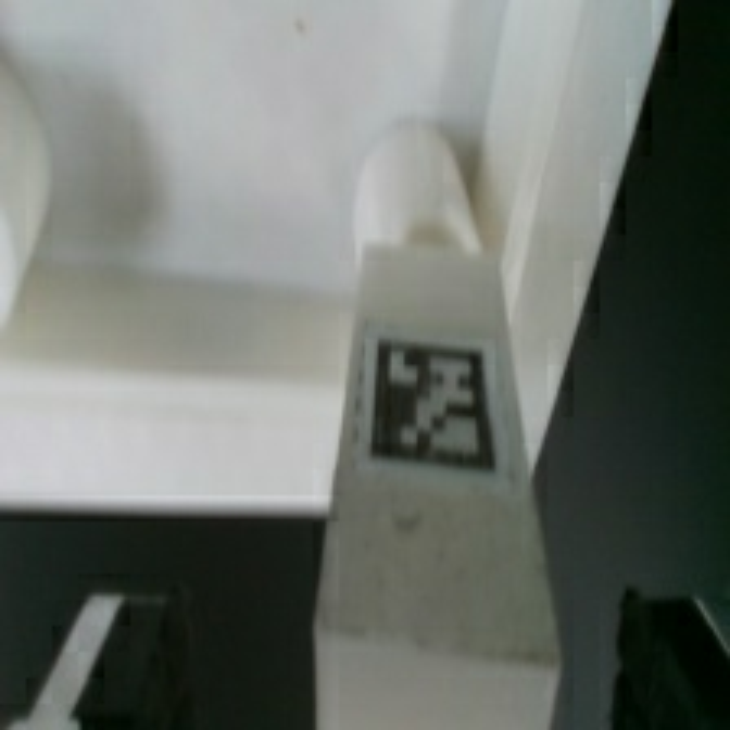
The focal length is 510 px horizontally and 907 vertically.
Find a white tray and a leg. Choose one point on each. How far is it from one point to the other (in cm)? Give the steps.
White tray: pixel (164, 327), depth ≈ 14.6 cm
Leg: pixel (425, 457), depth ≈ 8.4 cm
Gap across the image ≈ 6.9 cm
Depth gap = 14.6 - 8.4 = 6.2 cm
Total distance = √(gap across the image² + depth gap²) = √(6.9² + 6.2²) = 9.3 cm
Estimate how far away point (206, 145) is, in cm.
14.2
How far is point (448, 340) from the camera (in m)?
0.101
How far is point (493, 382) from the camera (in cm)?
9.5
